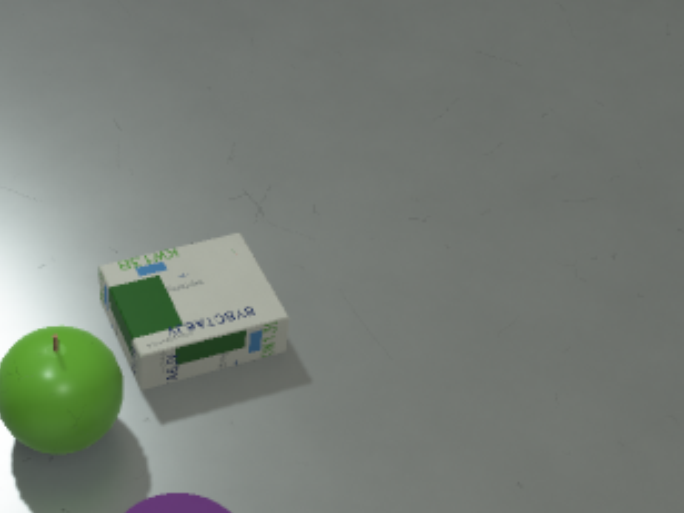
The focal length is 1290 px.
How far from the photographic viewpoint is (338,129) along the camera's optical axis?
84.6 cm

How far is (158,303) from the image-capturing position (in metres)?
0.680

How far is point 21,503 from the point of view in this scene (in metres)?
0.614

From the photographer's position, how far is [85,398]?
0.603m

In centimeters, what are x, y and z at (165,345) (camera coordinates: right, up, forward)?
(-9.1, -4.6, 65.9)

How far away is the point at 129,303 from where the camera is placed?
2.223ft

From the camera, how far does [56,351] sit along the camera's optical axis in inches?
23.93

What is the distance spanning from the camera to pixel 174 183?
0.792 metres

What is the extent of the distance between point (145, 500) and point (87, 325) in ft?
0.443

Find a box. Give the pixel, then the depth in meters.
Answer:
[192, 309], 0.679 meters

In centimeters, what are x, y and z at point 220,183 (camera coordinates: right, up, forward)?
(-7.5, 4.5, 79.7)

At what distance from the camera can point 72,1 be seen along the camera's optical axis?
3.023 ft
